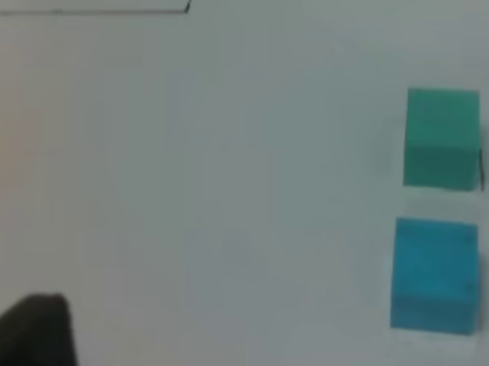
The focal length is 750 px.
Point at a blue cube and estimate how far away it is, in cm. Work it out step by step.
Pixel: (437, 262)
Endpoints: (433, 331), (439, 221)
Span in pixels = √((439 − 433)² + (331 − 221)²) = 110 px
Real span ≈ 5.3 cm
Distance = focal length × real span ÷ span in pixels = 750 × 5.3 ÷ 110 = 36.1 cm
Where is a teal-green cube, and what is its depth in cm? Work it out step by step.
Pixel: (443, 119)
Endpoints: (441, 188), (445, 89)
Span in pixels = √((445 − 441)² + (188 − 89)²) = 99 px
Real span ≈ 5.5 cm
Distance = focal length × real span ÷ span in pixels = 750 × 5.5 ÷ 99 = 41.7 cm
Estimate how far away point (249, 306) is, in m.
0.386
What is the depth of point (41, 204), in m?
0.439
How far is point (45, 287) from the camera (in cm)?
40.3
